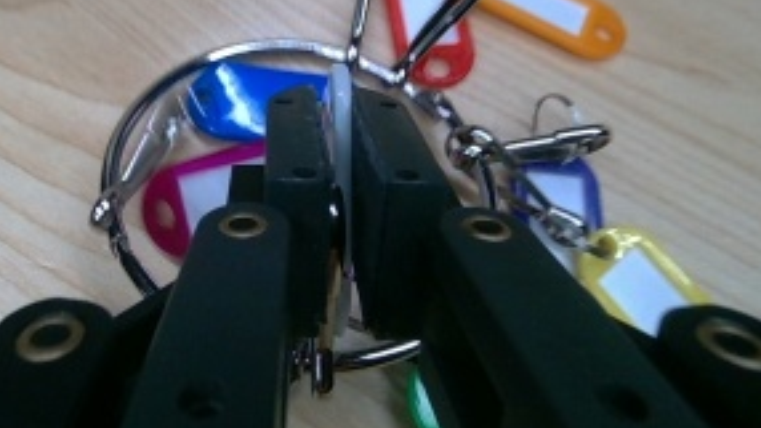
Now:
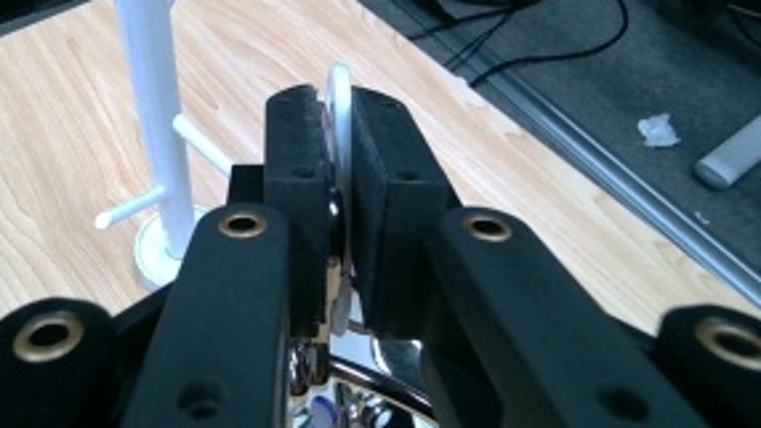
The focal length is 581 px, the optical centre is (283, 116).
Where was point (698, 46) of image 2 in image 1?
out of view
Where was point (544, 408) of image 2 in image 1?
on the gripper
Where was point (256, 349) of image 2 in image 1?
on the gripper
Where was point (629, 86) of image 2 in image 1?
out of view
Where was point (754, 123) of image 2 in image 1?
out of view
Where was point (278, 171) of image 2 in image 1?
on the gripper
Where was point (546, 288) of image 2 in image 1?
on the gripper
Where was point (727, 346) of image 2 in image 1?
on the gripper
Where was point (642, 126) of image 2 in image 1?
out of view
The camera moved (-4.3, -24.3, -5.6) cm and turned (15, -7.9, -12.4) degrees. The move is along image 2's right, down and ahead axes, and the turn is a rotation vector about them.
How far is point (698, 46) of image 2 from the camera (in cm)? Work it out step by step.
Same point in image 1: out of view, so can't triangulate
Estimated depth ≈ 148.2 cm
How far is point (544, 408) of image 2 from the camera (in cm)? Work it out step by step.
Same point in image 1: it moves with the camera, so can't triangulate
Estimated depth ≈ 4.8 cm
